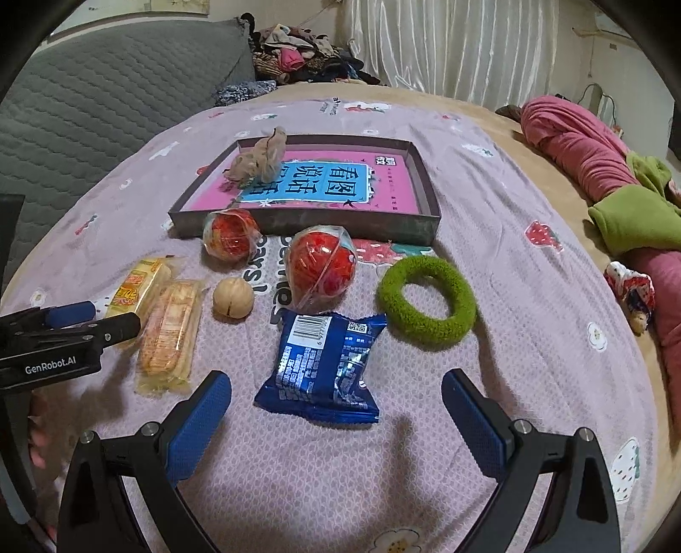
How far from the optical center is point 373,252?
9.66 inches

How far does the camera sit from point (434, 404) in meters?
0.145

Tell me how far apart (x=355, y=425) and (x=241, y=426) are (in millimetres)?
67

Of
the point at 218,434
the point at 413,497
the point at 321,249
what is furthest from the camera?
the point at 321,249

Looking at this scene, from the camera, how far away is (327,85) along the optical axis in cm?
107.2

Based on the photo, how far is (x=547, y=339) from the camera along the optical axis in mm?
168

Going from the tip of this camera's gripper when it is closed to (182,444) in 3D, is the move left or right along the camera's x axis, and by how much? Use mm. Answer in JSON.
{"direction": "left", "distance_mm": 52}

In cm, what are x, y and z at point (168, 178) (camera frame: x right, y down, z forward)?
(-30.7, -21.5, 36.2)

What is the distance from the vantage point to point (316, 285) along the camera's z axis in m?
0.166

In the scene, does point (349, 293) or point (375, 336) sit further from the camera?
point (349, 293)

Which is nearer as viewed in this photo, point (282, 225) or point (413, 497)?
point (413, 497)

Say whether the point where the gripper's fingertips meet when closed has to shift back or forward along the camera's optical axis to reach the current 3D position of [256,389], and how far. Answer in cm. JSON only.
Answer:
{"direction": "forward", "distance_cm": 2.2}

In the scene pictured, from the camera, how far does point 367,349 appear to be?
0.148 meters

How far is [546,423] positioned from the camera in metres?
0.123

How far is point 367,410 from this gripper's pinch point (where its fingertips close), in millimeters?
29

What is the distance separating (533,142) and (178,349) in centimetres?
102.1

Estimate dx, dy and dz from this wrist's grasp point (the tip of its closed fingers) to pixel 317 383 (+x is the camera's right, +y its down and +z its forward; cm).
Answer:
(-1.2, 1.0, 0.5)

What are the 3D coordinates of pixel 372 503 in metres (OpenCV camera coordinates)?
(0.018, 0.110, 0.107)

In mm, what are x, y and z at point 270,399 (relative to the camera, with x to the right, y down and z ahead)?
(-39, 59, 141)

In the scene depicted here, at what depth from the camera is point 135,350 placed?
16.5 centimetres

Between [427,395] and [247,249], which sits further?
[247,249]

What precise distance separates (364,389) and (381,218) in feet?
0.536

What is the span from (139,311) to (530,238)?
426mm

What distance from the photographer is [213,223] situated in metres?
0.211

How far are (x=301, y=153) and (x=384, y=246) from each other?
0.258 metres

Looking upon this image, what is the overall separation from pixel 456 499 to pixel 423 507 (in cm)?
2.1

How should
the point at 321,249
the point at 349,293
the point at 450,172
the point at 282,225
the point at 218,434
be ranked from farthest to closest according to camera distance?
1. the point at 450,172
2. the point at 282,225
3. the point at 349,293
4. the point at 321,249
5. the point at 218,434
